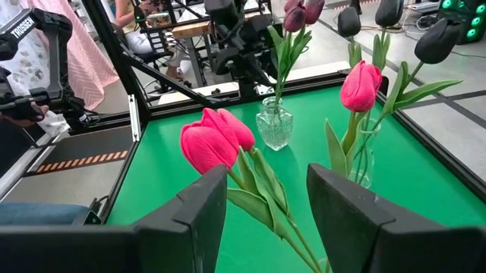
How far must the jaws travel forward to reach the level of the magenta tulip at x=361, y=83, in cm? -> 12.9 centimeters
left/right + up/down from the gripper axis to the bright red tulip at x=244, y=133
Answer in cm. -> 0.9 centimeters left; 2.1 centimeters down
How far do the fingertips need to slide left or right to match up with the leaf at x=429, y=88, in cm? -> 22.7 centimeters right
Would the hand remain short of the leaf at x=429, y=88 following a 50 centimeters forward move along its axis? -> no
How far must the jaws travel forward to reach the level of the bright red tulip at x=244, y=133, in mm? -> 109 millimeters
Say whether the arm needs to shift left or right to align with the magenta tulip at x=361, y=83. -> right
